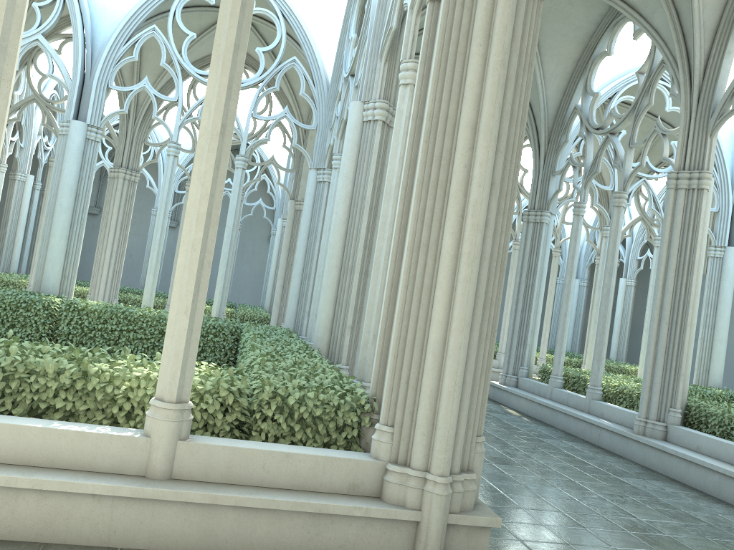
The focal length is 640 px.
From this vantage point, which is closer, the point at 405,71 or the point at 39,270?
the point at 405,71

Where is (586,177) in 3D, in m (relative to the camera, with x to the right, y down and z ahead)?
(4.09, -1.82, 11.84)

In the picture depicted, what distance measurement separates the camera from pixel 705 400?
912 cm

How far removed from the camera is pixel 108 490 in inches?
138

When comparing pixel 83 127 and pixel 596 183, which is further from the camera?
pixel 596 183

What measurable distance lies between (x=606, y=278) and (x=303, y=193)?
8779mm

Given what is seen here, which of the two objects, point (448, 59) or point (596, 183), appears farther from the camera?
point (596, 183)

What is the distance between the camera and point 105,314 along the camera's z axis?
10701mm

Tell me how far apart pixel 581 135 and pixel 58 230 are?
9.88m

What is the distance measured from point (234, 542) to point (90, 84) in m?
10.5

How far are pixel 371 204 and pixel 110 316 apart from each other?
5540 mm

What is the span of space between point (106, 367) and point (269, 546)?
5.04 feet

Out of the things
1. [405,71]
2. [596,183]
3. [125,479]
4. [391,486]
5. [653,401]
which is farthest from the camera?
[596,183]

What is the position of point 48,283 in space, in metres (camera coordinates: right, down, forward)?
(-5.64, 0.16, 11.24)

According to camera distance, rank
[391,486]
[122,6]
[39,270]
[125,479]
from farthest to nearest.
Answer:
1. [122,6]
2. [39,270]
3. [391,486]
4. [125,479]

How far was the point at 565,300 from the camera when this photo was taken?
463 inches

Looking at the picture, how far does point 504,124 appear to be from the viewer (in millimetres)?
4098

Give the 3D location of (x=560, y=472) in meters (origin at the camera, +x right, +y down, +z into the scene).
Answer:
(2.21, 2.25, 7.26)

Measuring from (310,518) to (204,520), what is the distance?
61 centimetres

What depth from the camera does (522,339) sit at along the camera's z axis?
13.2 metres

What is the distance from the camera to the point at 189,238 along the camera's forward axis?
385 cm

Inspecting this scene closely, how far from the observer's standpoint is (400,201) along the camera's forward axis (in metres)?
4.58

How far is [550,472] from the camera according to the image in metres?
7.18
